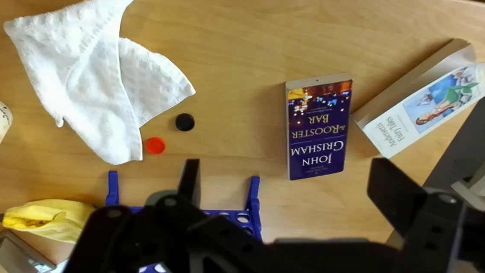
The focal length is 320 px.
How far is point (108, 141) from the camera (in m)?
0.503
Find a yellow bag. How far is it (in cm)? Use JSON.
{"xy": [51, 219], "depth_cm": 55.9}
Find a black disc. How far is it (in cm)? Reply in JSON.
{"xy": [184, 121], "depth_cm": 51.9}
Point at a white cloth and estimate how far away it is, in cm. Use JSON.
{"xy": [83, 68], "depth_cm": 44.0}
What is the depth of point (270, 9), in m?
0.440
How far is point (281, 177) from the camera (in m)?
0.620
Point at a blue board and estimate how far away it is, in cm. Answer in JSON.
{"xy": [254, 203], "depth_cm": 59.8}
